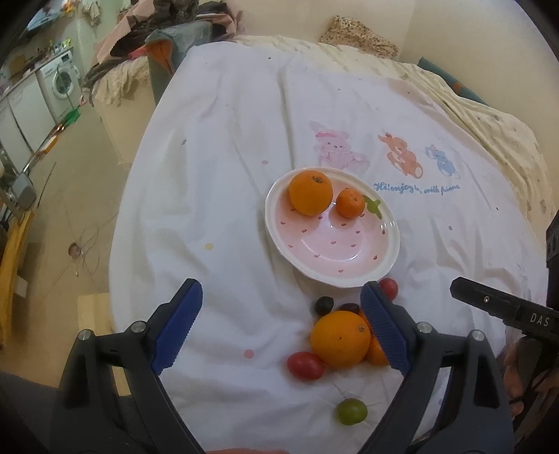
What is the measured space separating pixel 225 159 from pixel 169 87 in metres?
0.223

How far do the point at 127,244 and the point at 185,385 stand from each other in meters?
0.196

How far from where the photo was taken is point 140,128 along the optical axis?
654 millimetres

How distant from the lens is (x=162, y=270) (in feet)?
0.673

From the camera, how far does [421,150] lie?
17.65 inches

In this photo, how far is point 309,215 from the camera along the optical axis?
29.4 centimetres

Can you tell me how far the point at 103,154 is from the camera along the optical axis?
821mm

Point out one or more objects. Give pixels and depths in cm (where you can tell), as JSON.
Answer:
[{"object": "green grape", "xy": [351, 411]}, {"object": "washing machine", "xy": [58, 80]}, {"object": "small mandarin", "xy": [350, 202], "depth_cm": 29.8}, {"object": "pink strawberry-pattern plate", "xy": [349, 244], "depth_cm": 29.2}]

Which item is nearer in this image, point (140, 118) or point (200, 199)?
point (200, 199)

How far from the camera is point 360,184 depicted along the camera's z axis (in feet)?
1.098

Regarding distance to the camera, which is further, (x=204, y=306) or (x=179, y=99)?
(x=179, y=99)

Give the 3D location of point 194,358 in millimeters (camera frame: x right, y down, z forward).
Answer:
(-85, 133, 170)

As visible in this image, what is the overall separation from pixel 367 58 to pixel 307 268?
121.2 cm

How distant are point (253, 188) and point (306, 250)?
0.115 m

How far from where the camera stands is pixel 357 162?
1.262 ft

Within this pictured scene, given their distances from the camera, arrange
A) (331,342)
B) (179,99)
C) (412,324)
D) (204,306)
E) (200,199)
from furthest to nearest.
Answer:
(179,99) → (200,199) → (204,306) → (331,342) → (412,324)

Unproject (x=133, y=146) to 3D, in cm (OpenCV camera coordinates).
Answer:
(-62.8, -33.2, 72.1)

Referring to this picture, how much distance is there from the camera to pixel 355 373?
7.19 inches
